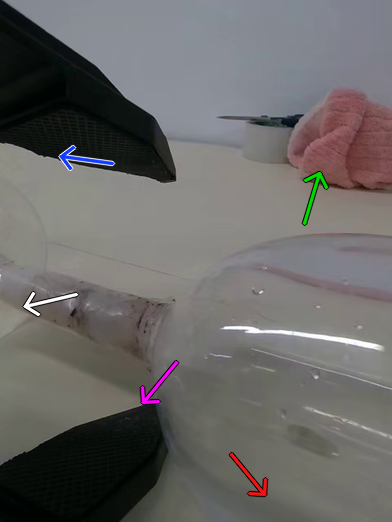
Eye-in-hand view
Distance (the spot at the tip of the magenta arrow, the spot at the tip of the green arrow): 329 mm
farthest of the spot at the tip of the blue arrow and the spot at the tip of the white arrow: the spot at the tip of the white arrow
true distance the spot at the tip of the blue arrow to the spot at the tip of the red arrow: 102 mm
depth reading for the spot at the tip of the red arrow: 85 mm
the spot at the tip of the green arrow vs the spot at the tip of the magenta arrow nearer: the spot at the tip of the magenta arrow
